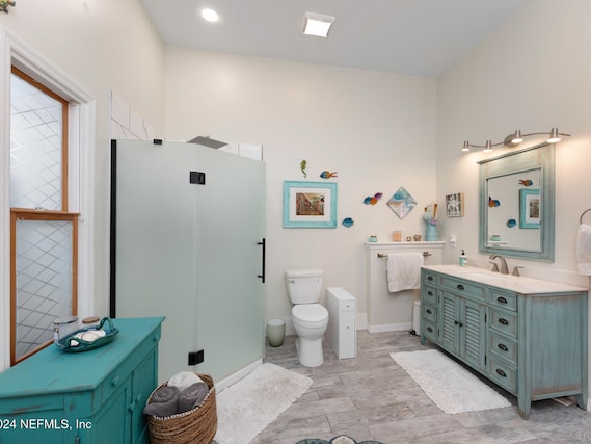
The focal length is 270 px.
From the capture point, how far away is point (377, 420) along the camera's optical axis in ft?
5.86

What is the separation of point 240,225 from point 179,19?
202 cm

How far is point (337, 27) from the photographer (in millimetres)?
2645

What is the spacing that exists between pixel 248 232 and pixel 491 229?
2.38 meters

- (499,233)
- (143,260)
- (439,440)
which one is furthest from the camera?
(499,233)

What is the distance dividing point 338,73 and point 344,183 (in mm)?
1354

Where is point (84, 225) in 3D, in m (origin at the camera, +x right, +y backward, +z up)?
(-1.22, -1.67, -0.02)

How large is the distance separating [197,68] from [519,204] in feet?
11.5

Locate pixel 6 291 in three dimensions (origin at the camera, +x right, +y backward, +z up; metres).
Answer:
(-1.12, -1.13, -0.27)

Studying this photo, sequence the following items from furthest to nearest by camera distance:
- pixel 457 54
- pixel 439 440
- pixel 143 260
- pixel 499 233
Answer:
pixel 457 54, pixel 499 233, pixel 143 260, pixel 439 440

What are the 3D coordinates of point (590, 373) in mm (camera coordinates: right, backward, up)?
(2048, -1780, -1053)

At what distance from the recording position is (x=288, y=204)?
3.21 meters

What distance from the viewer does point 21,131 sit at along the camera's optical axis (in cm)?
131

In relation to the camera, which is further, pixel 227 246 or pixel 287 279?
pixel 287 279

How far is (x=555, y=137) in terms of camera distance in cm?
193

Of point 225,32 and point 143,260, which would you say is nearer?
point 143,260

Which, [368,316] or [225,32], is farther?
[368,316]

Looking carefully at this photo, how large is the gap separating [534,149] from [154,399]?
3.23m

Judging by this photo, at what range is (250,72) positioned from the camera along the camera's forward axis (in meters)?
3.16

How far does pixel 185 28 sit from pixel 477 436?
4040mm

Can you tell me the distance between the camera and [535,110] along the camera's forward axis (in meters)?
2.19

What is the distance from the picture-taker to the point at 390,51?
117 inches

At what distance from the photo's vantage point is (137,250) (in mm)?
1962
